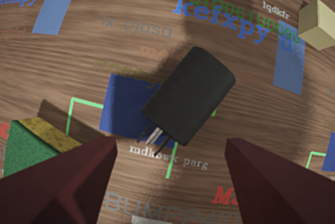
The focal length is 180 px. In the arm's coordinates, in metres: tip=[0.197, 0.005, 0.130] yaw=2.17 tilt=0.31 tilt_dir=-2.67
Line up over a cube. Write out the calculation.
Cube: at (318, 25)
Where the gripper would land: (169, 136)
Offset right in the image ≈ 0.119 m
Offset up in the image ≈ 0.089 m
Image right, in the arm's axes = (cos(yaw), sin(yaw)) = (cos(2.17), sin(2.17)) = (-0.564, 0.826)
Image up, in the arm's axes = (-sin(yaw), cos(yaw)) = (-0.826, -0.564)
Move = offset right · image right + offset up · image up = 0.119 · (-0.564, 0.826) + 0.089 · (-0.826, -0.564) = (-0.141, 0.048) m
Target = tip + move = (0.197, 0.005) + (-0.141, 0.048) = (0.056, 0.053) m
Length of the move = √((-0.141)² + 0.048²) = 0.149 m
Already lined up (within 0.02 m)? 0.149 ≥ 0.02, so no
